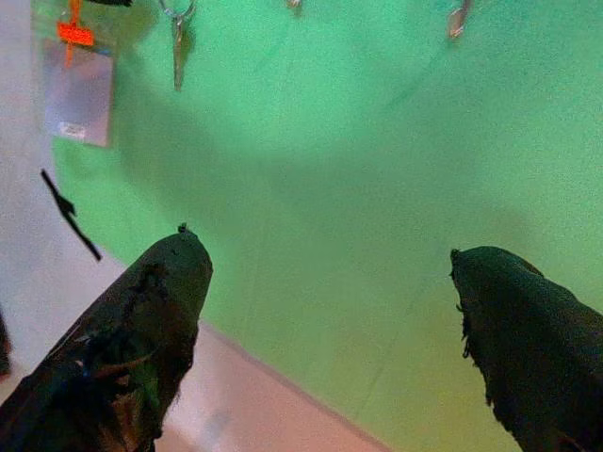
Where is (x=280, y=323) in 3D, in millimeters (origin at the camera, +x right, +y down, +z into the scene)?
(-17, 84, 316)

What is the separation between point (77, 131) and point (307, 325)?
0.244 m

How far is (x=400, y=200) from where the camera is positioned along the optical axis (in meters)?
0.216

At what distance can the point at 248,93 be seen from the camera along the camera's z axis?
0.242 metres

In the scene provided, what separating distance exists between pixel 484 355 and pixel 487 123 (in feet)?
0.425

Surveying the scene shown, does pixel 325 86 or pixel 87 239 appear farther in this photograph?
pixel 87 239

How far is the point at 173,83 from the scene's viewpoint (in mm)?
270

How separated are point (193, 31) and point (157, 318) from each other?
22.7 centimetres

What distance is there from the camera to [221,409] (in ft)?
1.441

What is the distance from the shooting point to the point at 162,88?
10.91 inches

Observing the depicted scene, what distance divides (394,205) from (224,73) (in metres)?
0.136

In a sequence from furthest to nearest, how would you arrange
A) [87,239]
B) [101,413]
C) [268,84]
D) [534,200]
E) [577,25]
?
[87,239] → [268,84] → [534,200] → [577,25] → [101,413]

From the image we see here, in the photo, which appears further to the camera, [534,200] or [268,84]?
[268,84]

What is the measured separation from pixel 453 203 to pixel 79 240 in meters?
0.411

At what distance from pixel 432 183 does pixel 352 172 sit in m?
0.046

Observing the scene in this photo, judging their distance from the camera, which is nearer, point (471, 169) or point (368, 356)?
point (471, 169)

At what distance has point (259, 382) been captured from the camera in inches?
14.67

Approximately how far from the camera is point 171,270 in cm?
8.0

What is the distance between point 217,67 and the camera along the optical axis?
0.806ft

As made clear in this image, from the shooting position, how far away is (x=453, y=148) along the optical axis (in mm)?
191

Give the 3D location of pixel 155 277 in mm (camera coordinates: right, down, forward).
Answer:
(-29, 11, 76)

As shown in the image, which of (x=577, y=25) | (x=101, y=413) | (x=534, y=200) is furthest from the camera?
(x=534, y=200)

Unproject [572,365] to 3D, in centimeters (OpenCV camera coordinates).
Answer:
(4.3, 2.3, 6.0)
